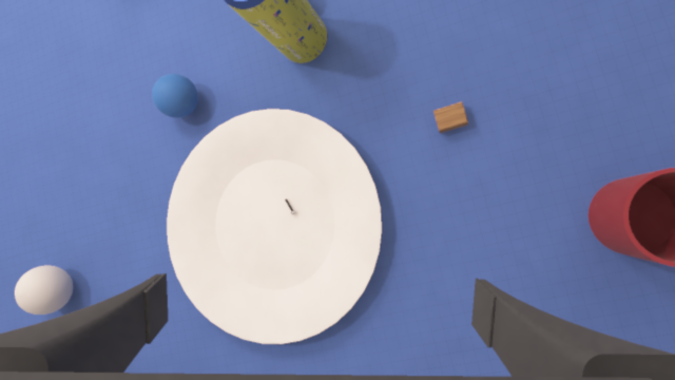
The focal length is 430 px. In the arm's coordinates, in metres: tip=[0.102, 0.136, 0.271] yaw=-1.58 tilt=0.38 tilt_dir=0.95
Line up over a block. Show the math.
Block: at (450, 117)
Spot straight below the gripper: (411, 244)
Error right in the image ≈ 0.037 m
Error up in the image ≈ 0.120 m
Image right, in the arm's axes = (cos(yaw), sin(yaw)) = (cos(-1.58), sin(-1.58)) = (-0.009, -1.000)
Image up, in the arm's axes = (-sin(yaw), cos(yaw)) = (1.000, -0.009)
Move = error right · image right + error up · image up = 0.037 · (-0.009, -1.000) + 0.120 · (1.000, -0.009) = (0.120, -0.038) m
New position = tip + move = (0.102, 0.136) + (0.120, -0.038) = (0.222, 0.098) m
Length of the move = √(0.120² + (-0.038)²) = 0.126 m
Already lined up (within 0.02 m)? 0.126 ≥ 0.02, so no
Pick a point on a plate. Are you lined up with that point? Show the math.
Plate: at (256, 232)
Spot straight below the gripper: (411, 244)
Error right in the image ≈ -0.164 m
Error up in the image ≈ 0.006 m
Image right, in the arm's axes = (cos(yaw), sin(yaw)) = (cos(-1.58), sin(-1.58)) = (-0.009, -1.000)
Image up, in the arm's axes = (-sin(yaw), cos(yaw)) = (1.000, -0.009)
Move = error right · image right + error up · image up = -0.164 · (-0.009, -1.000) + 0.006 · (1.000, -0.009) = (0.007, 0.164) m
New position = tip + move = (0.102, 0.136) + (0.007, 0.164) = (0.109, 0.300) m
Length of the move = √(0.007² + 0.164²) = 0.164 m
Lined up (within 0.02 m)? 0.164 ≥ 0.02, so no
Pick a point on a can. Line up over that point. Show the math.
Can: at (286, 25)
Spot straight below the gripper: (411, 244)
Error right in the image ≈ -0.101 m
Error up in the image ≈ 0.192 m
Image right, in the arm's axes = (cos(yaw), sin(yaw)) = (cos(-1.58), sin(-1.58)) = (-0.009, -1.000)
Image up, in the arm's axes = (-sin(yaw), cos(yaw)) = (1.000, -0.009)
Move = error right · image right + error up · image up = -0.101 · (-0.009, -1.000) + 0.192 · (1.000, -0.009) = (0.193, 0.099) m
New position = tip + move = (0.102, 0.136) + (0.193, 0.099) = (0.295, 0.235) m
Length of the move = √(0.193² + 0.099²) = 0.217 m
Already lined up (within 0.02 m)? 0.217 ≥ 0.02, so no
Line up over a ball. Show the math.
Ball: at (175, 95)
Spot straight below the gripper: (411, 244)
Error right in the image ≈ -0.244 m
Error up in the image ≈ 0.151 m
Image right, in the arm's axes = (cos(yaw), sin(yaw)) = (cos(-1.58), sin(-1.58)) = (-0.009, -1.000)
Image up, in the arm's axes = (-sin(yaw), cos(yaw)) = (1.000, -0.009)
Move = error right · image right + error up · image up = -0.244 · (-0.009, -1.000) + 0.151 · (1.000, -0.009) = (0.153, 0.243) m
New position = tip + move = (0.102, 0.136) + (0.153, 0.243) = (0.255, 0.379) m
Length of the move = √(0.153² + 0.243²) = 0.287 m
Already lined up (within 0.02 m)? 0.287 ≥ 0.02, so no
